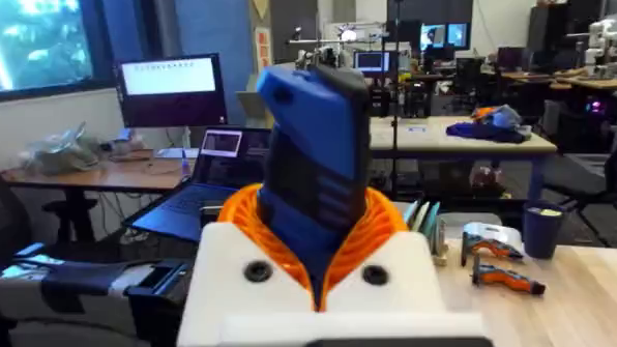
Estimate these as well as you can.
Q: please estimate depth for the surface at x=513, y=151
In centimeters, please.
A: approx. 217 centimetres
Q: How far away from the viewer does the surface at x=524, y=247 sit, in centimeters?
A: approx. 82 centimetres
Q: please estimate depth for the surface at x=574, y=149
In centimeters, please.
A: approx. 441 centimetres
